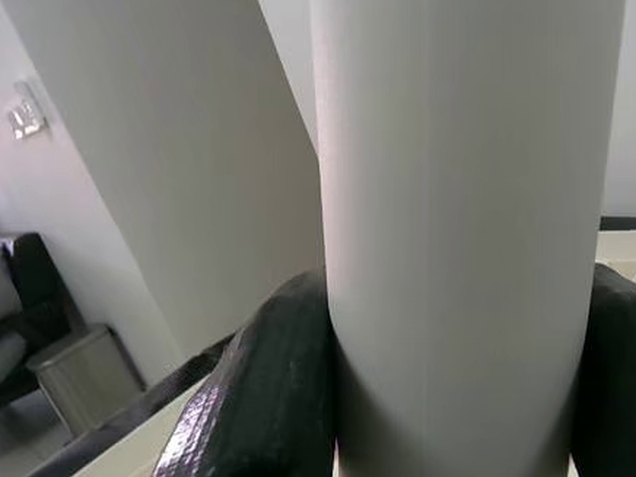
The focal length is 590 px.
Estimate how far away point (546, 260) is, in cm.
6.5
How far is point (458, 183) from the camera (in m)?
0.061
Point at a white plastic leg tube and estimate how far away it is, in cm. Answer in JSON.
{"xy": [470, 10], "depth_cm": 5.7}
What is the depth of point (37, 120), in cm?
101.2
